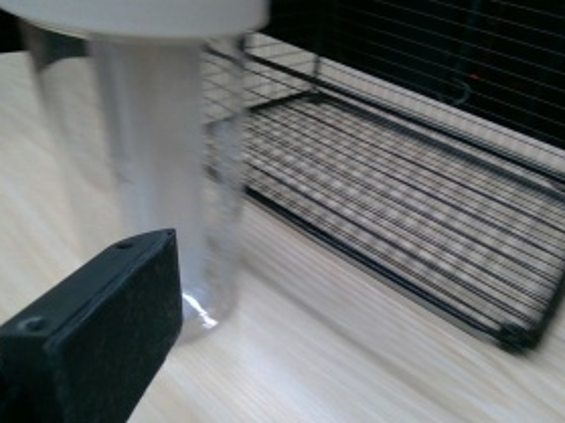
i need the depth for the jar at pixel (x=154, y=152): Close to 15.9 centimetres.
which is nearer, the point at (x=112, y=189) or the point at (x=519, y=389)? The point at (x=112, y=189) is closest.
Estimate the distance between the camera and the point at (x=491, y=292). Somewhere near 26.5 centimetres.
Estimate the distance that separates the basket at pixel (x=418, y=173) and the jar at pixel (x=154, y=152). Around 27.9 centimetres.
